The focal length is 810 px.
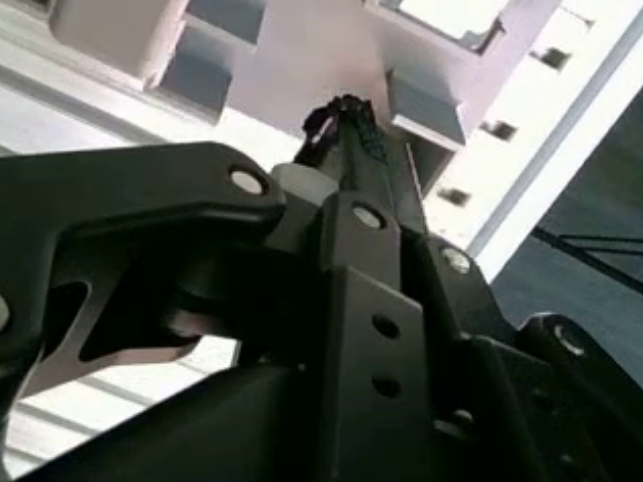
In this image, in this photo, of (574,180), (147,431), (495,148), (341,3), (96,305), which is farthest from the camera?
(574,180)

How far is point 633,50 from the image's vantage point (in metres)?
0.348

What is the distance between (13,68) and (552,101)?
9.51 inches

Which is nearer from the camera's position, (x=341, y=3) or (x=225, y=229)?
(x=225, y=229)

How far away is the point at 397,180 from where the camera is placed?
0.151 metres

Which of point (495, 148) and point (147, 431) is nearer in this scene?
point (147, 431)

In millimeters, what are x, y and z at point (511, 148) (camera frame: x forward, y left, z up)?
(375, -88, 43)

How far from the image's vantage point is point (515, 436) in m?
0.090

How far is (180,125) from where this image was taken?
0.372 meters

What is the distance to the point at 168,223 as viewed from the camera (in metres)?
0.101

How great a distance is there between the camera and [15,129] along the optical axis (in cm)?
37.3

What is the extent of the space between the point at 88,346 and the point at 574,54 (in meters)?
0.296

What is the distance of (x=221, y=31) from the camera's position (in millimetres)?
299

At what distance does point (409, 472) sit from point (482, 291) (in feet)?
0.174

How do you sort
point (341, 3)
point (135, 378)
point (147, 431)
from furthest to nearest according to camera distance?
point (135, 378), point (341, 3), point (147, 431)

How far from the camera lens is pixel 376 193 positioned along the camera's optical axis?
0.468 feet

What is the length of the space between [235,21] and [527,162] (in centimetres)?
15.4

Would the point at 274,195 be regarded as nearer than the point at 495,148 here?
Yes

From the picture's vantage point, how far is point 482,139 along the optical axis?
37.3 centimetres

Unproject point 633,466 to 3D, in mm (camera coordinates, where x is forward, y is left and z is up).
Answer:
(106, -40, -29)

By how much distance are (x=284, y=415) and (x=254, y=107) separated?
28.5 centimetres

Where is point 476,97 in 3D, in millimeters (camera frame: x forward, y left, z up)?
(354, -68, 63)

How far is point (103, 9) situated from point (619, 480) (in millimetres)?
153
